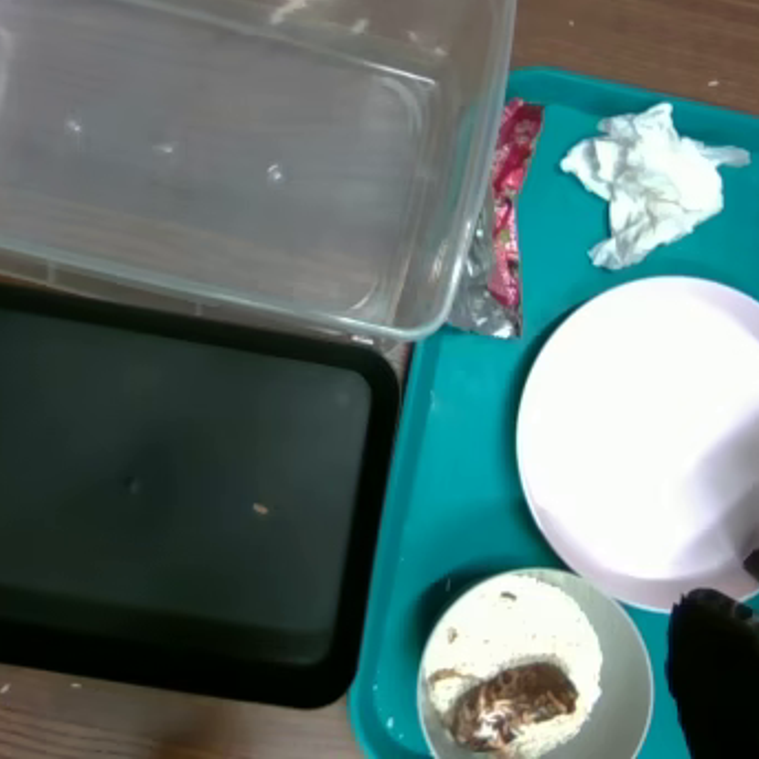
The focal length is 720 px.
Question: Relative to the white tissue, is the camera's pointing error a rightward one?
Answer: No

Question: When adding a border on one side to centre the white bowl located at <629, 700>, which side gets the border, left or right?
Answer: Right

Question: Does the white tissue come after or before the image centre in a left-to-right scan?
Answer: After

